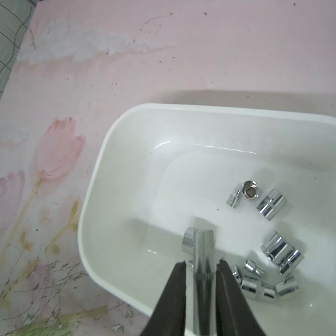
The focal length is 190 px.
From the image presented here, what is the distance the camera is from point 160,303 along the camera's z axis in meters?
0.070

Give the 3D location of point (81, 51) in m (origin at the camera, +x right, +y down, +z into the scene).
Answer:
(-0.167, -0.218, 0.406)

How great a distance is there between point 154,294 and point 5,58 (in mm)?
644

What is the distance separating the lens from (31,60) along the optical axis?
0.489m

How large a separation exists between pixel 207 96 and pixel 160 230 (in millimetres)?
170

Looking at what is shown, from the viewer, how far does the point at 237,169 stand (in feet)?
0.667

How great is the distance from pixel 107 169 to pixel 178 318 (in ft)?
0.581

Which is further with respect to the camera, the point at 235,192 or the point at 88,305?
the point at 88,305

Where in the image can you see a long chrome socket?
(202, 250)

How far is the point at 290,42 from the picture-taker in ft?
0.669

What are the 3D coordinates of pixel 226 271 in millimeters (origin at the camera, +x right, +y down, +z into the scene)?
(27, 43, 82)

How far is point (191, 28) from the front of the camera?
28.3 cm

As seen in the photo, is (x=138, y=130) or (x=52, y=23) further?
(x=52, y=23)

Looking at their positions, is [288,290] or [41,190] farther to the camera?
[41,190]

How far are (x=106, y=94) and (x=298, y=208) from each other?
32.5cm

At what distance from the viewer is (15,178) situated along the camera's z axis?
15.99 inches

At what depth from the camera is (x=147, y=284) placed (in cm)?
18.4

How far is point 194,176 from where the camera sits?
0.228 metres
